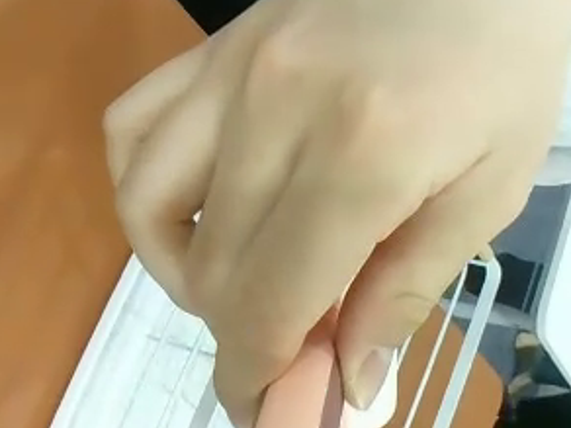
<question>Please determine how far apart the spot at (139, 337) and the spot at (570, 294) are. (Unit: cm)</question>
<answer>87.5 centimeters</answer>
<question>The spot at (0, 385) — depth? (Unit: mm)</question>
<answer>445 millimeters</answer>
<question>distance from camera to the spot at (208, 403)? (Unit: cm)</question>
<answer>41.6 centimeters</answer>
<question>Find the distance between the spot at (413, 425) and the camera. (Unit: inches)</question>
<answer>34.0 inches</answer>
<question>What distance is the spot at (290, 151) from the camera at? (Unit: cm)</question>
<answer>17.4 centimeters</answer>
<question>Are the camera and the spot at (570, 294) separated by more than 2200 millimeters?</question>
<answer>no</answer>
